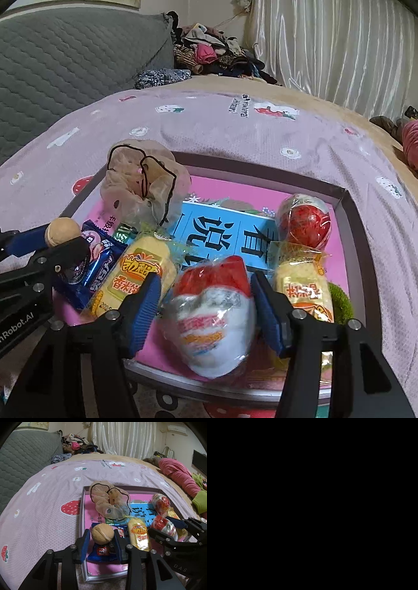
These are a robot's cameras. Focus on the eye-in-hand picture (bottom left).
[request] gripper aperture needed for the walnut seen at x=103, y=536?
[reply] Best guess: 3.1 centimetres.
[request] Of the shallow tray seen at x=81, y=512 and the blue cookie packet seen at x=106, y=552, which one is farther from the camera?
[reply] The shallow tray, I'd say.
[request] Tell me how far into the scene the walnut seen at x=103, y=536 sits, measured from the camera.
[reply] Maybe 10.0 centimetres.
